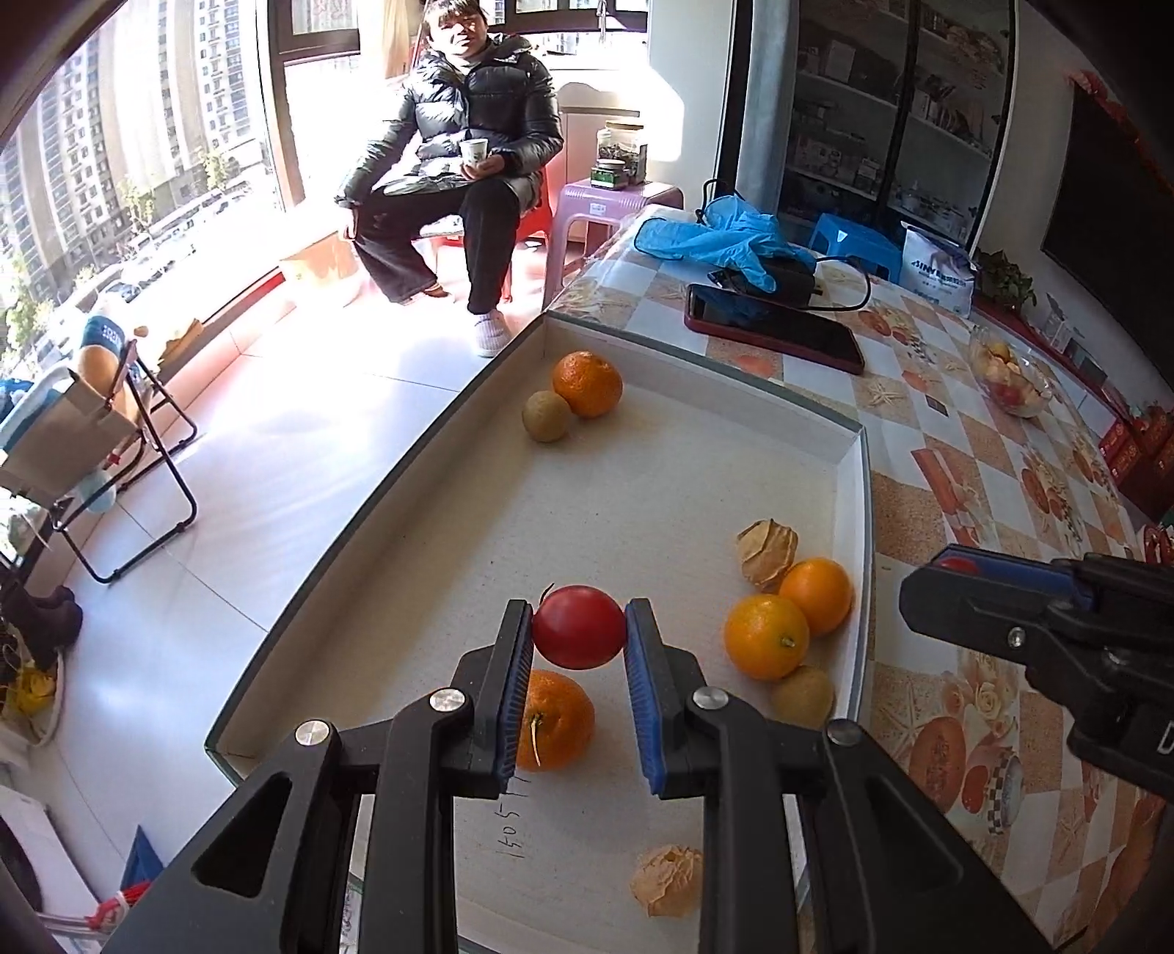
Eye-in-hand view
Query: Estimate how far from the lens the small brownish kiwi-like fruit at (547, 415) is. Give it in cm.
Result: 22.3 cm.
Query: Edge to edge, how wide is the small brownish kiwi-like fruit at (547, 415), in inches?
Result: 1.0 in.
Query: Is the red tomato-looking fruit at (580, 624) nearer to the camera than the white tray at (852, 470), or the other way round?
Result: The red tomato-looking fruit.
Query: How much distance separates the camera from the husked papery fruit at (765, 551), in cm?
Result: 17.9 cm.
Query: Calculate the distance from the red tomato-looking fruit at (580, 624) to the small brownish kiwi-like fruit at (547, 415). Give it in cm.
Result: 13.6 cm.
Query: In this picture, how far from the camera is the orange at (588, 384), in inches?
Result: 8.9 in.
